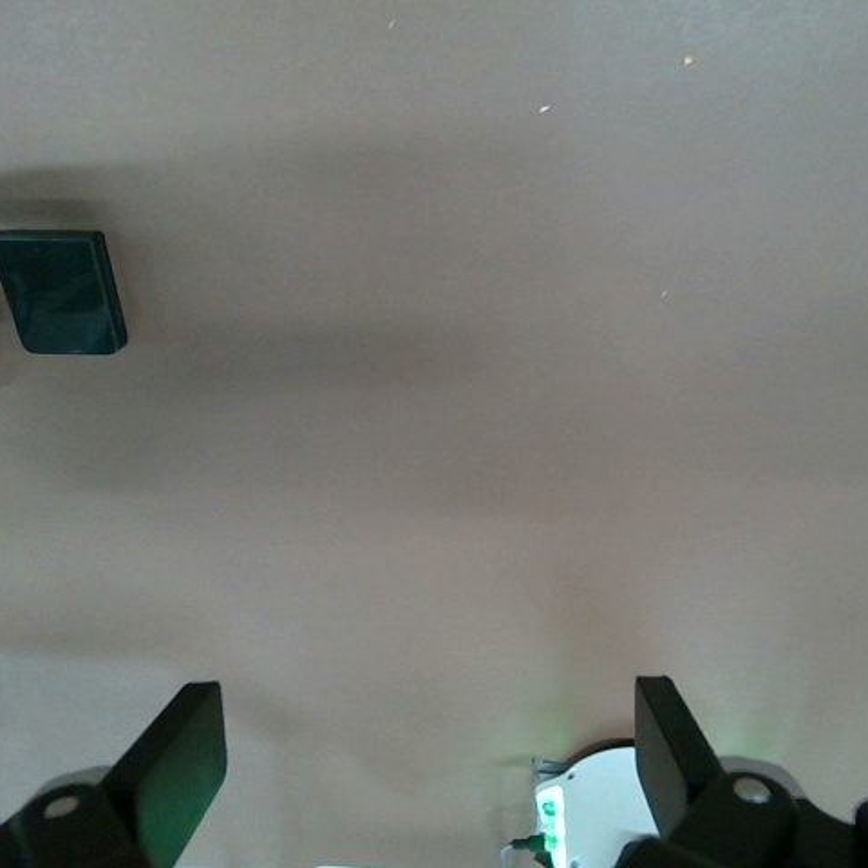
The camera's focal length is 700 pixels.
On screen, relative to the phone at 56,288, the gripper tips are lower.
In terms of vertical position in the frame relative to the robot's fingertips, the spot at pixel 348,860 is further down.
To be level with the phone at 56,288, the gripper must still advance 32.2cm.
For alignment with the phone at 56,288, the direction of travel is left.
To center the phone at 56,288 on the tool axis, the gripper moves 26.8cm to the left and 12.4cm up.
